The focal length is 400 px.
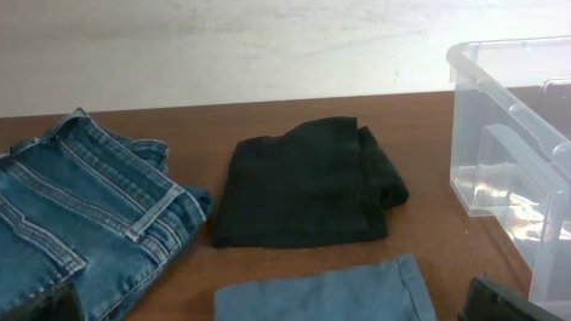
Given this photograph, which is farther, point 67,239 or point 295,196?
point 295,196

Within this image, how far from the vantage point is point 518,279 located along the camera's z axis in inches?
11.96

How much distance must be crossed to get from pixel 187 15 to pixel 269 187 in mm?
315

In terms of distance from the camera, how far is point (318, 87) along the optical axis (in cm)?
61.7

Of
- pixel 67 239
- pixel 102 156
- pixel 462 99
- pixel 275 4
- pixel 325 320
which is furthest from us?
pixel 275 4

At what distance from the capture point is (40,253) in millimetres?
302

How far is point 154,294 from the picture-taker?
1.021ft

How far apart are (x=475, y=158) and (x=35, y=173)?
0.422 metres

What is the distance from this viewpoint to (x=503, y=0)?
0.546 meters

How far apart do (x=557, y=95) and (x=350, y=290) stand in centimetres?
28.9

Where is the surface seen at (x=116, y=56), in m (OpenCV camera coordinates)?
(-0.260, -0.161, 0.600)

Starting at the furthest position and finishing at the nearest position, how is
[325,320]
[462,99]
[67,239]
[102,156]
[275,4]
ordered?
[275,4] > [102,156] > [462,99] > [67,239] > [325,320]

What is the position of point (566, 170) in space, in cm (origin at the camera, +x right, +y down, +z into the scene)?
(14.8, 0.5, 20.8)

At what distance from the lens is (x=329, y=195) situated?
1.262ft

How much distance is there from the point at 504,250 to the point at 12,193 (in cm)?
44.0

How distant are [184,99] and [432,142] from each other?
0.380 m

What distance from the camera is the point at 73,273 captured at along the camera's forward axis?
28.7 cm

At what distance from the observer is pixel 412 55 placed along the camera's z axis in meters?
0.588

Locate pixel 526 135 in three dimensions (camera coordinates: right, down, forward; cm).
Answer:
(15.9, -1.7, 26.1)

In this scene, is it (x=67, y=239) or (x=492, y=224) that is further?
(x=492, y=224)

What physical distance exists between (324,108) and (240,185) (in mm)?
235

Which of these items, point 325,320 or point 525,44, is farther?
point 525,44

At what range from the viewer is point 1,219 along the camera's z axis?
0.336 m
